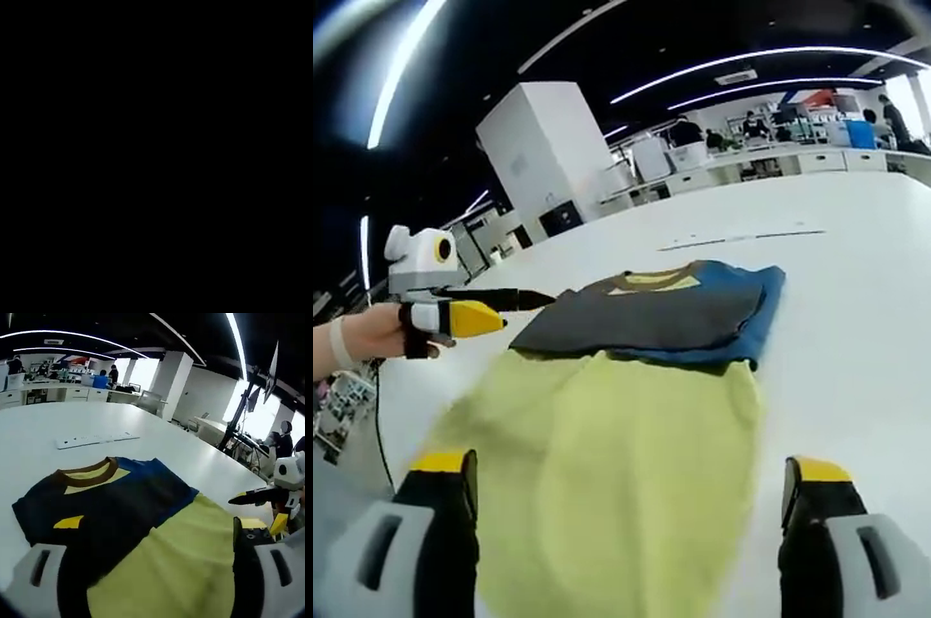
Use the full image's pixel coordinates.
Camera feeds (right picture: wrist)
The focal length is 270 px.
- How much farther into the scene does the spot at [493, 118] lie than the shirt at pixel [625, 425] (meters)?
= 2.180
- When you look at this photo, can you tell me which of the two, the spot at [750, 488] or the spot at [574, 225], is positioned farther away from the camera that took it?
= spot at [574, 225]
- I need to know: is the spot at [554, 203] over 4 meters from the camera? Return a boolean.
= False
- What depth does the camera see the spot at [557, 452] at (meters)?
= 0.175
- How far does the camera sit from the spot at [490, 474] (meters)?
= 0.177
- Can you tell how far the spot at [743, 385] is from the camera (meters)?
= 0.158
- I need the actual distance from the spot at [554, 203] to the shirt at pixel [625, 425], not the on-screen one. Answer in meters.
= 2.908
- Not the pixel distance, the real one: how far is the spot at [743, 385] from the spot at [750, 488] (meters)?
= 0.069
